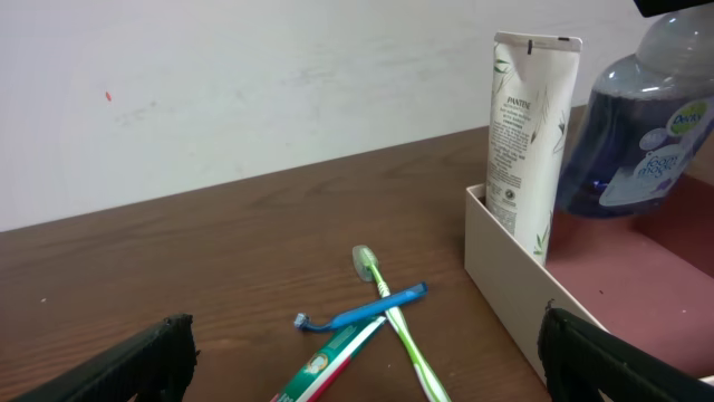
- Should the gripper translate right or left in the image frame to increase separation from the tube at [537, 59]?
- left
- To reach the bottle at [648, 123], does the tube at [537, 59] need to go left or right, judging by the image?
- right
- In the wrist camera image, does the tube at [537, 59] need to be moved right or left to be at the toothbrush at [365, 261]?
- left
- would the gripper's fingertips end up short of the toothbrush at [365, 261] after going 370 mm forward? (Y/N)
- N
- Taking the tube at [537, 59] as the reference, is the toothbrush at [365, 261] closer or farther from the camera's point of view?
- farther
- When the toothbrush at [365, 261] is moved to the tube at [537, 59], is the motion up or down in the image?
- up
